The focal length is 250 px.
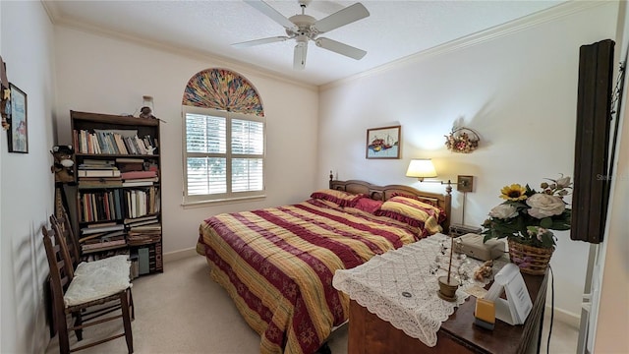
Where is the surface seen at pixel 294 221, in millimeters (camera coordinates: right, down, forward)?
(-239, 530, 2928)

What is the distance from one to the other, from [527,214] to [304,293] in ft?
4.36

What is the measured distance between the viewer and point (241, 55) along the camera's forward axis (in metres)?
3.39

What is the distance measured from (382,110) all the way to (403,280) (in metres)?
3.01

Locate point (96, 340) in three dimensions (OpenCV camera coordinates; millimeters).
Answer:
(-1699, 1277, 1929)

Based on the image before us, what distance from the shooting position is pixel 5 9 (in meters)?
1.44

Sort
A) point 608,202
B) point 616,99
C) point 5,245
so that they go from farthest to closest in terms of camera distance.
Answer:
point 5,245
point 616,99
point 608,202

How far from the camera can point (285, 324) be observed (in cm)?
161

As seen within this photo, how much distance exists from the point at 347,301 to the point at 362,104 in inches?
120

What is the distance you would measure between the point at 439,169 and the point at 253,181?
2.77 metres

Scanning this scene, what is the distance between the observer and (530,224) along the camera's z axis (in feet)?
4.00

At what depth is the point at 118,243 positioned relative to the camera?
269 centimetres

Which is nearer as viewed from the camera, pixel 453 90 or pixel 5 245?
pixel 5 245

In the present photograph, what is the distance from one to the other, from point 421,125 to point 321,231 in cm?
195

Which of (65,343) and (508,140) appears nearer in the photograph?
(65,343)

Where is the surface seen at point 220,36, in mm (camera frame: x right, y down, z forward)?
(-1090, -1626, 2869)

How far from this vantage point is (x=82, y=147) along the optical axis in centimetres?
250

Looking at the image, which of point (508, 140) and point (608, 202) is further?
point (508, 140)

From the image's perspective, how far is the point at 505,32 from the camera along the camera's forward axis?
2.51m

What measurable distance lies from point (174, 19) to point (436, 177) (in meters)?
3.43

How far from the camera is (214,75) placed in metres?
3.57

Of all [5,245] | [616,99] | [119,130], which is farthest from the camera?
[119,130]

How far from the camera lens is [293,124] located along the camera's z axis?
175 inches
